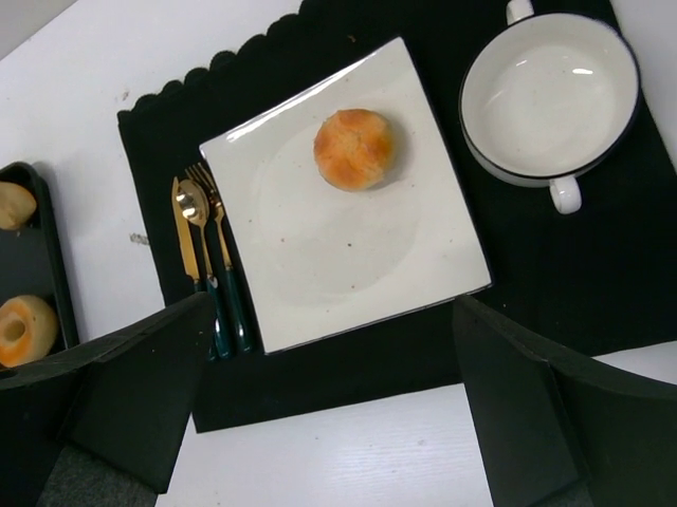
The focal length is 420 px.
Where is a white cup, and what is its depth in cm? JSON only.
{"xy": [551, 89], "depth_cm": 29.7}
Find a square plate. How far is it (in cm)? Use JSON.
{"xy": [336, 261], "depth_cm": 36.5}
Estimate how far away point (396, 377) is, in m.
0.350
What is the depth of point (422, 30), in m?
0.341
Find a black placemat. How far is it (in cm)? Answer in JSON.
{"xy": [586, 277], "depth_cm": 29.5}
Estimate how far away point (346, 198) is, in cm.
36.2
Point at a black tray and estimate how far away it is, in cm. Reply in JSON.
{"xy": [32, 261], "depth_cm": 53.3}
